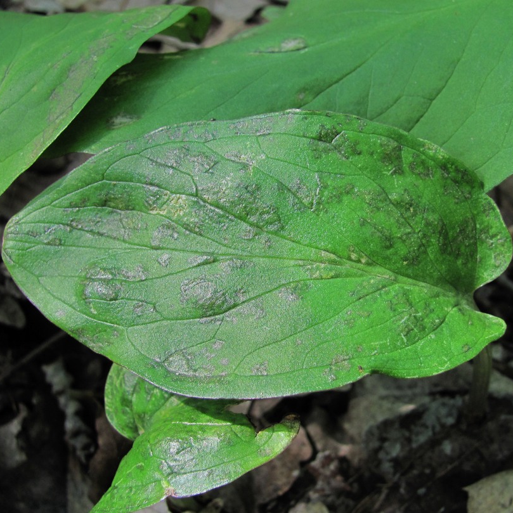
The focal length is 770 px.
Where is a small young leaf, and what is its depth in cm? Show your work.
Pixel: (264, 255)
Endpoints: (3, 252), (507, 255)
Span in the image = sqrt((507 - 3)^2 + (255 - 252)^2) = 504 px
Actual span ≈ 8.6 cm
Distance from the camera = focal length * actual span / span in the image = 770 * 8.6 / 504 = 13.1 cm
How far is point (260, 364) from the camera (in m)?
0.125
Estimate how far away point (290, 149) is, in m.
0.133
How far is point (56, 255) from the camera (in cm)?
13.2
